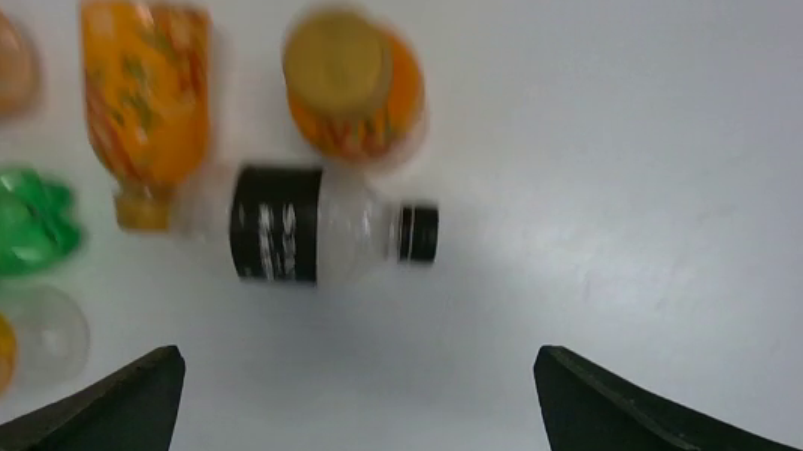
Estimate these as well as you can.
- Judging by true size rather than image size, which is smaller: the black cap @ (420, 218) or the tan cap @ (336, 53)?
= black cap
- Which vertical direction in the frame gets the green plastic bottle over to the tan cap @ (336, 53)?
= up
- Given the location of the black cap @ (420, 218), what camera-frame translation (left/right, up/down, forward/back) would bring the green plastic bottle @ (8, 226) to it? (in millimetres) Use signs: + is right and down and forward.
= [+218, -2, -20]
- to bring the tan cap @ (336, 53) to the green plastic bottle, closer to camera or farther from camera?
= farther
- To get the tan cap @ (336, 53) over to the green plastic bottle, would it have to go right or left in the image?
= left
